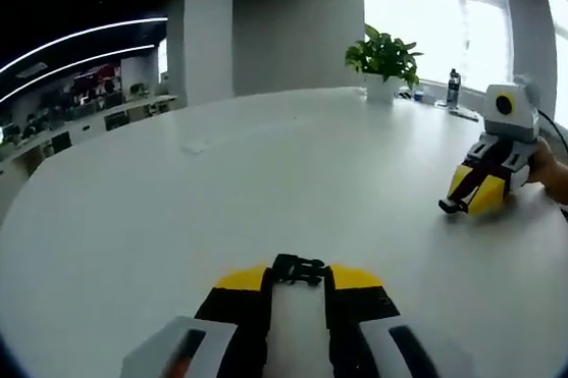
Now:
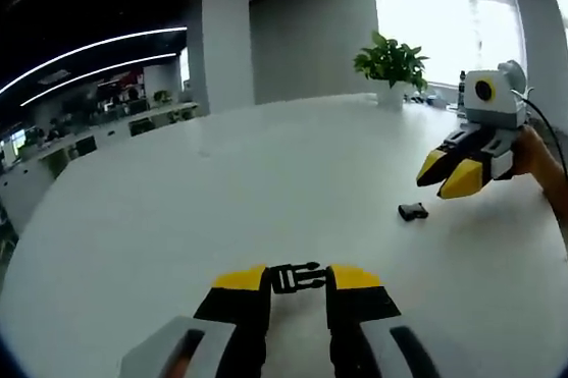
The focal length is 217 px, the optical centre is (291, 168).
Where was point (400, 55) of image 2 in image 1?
[393, 50]
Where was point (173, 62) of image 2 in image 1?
[151, 54]
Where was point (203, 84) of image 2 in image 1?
[182, 76]
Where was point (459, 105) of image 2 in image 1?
[449, 102]
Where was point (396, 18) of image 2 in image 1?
[384, 14]
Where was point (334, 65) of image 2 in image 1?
[317, 59]
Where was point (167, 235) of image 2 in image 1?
[162, 276]
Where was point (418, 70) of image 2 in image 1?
[411, 66]
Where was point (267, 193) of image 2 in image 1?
[288, 205]
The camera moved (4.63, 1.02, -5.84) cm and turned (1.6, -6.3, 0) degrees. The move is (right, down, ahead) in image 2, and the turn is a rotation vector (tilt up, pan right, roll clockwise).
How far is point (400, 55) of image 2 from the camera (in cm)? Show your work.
In image 1: (393, 50)
Lens distortion: too large to triangulate
Depth by eye ≈ 80.7 cm
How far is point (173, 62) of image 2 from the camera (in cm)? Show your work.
In image 1: (151, 54)
Lens distortion: too large to triangulate
Depth by eye ≈ 446.5 cm
